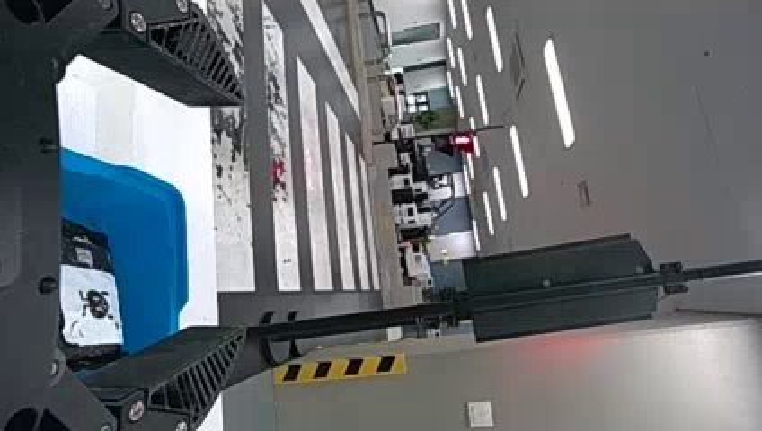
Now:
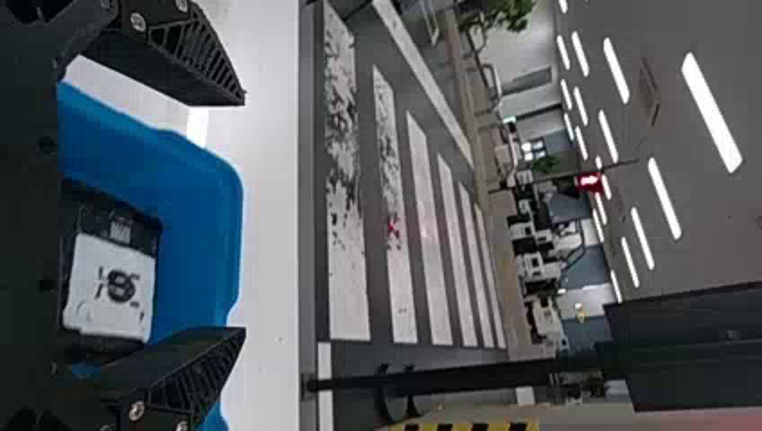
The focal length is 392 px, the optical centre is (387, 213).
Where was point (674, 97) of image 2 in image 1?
[536, 75]
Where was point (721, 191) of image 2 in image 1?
[559, 161]
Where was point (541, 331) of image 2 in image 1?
[412, 273]
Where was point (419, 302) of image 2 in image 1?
[303, 252]
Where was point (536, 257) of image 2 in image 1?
[412, 207]
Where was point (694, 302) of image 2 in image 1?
[525, 259]
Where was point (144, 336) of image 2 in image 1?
[120, 341]
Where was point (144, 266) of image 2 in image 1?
[109, 283]
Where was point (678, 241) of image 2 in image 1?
[526, 199]
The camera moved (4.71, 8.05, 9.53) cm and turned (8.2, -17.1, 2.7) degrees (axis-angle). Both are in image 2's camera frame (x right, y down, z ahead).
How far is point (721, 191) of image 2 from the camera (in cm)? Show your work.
Match in image 1: (559, 161)
Lens distortion: small
Corrected for the turn = (559, 161) rotated by (-8.2, 17.1, -2.7) degrees = (720, 200)
Disparity in y = 200 - 191 = 9 px, too small to triangulate
Estimated depth ≈ 384.4 cm
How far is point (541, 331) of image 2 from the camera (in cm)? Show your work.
Match in image 1: (412, 273)
Lens distortion: small
Corrected for the turn = (412, 273) rotated by (-8.2, 17.1, -2.7) degrees = (543, 335)
Disparity in y = 335 - 331 = 4 px, too small to triangulate
Estimated depth ≈ 808.0 cm
